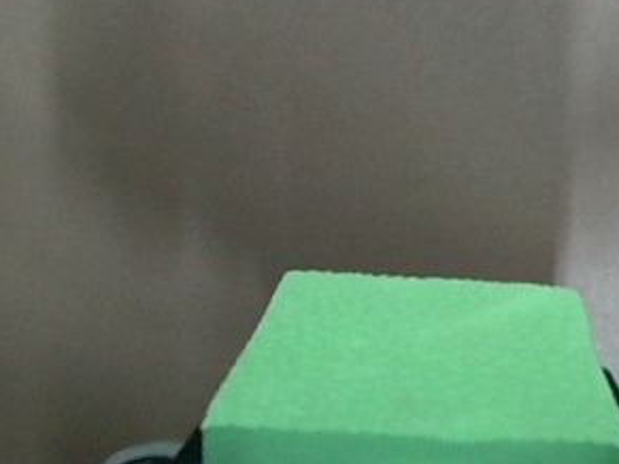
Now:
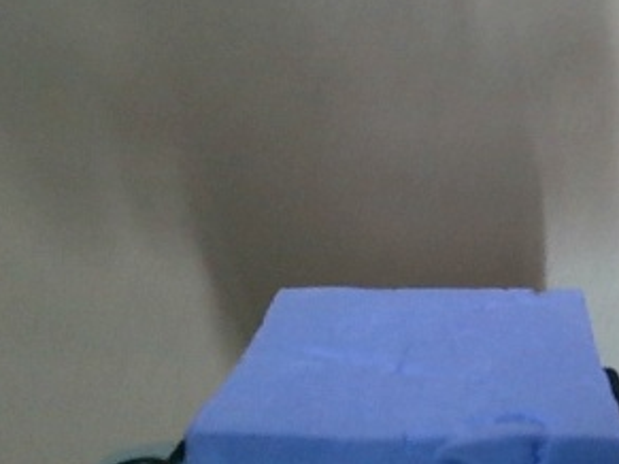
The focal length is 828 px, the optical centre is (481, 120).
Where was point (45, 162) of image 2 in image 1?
out of view
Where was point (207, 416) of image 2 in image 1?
moved
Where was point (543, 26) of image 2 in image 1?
out of view
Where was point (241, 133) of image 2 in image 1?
out of view
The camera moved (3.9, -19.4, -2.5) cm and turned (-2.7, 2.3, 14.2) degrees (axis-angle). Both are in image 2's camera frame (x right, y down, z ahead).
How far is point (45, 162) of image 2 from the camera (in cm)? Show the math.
Match in image 1: out of view, so can't triangulate
Estimated depth ~ 18.0 cm
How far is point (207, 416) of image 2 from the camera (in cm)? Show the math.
Match in image 1: it moved, so can't triangulate
Estimated depth ~ 11.7 cm
